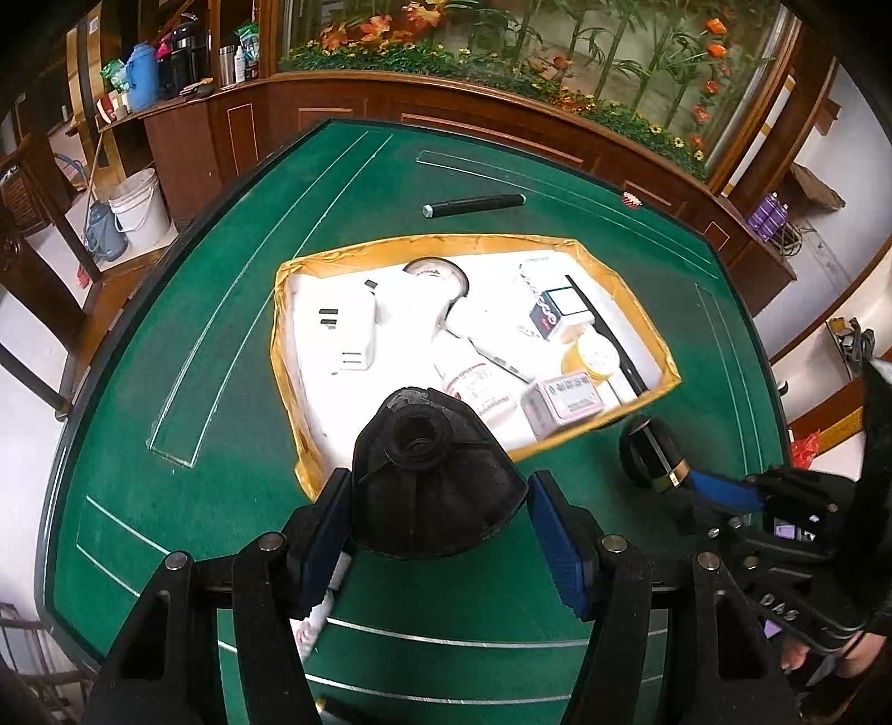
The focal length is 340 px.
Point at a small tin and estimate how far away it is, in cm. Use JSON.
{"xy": [563, 396], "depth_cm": 22.0}
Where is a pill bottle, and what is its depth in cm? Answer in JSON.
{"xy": [474, 380], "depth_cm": 21.7}
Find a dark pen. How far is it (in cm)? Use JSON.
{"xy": [474, 205], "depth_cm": 36.4}
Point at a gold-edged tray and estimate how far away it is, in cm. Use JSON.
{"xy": [636, 313], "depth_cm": 27.3}
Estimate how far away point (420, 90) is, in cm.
84.7
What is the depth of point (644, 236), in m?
0.444
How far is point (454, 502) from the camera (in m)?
0.111
